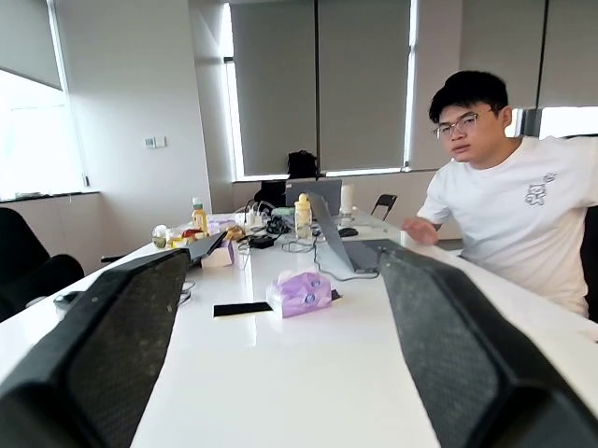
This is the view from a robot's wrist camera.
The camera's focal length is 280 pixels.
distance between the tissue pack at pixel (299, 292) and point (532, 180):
69.2 centimetres.
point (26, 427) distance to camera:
4.5 centimetres.
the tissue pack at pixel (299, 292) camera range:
56.7 centimetres.
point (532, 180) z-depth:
74.4 centimetres.
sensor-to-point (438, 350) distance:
6.6 centimetres.
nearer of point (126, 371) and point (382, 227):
Point (126, 371).
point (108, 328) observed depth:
6.1 centimetres.
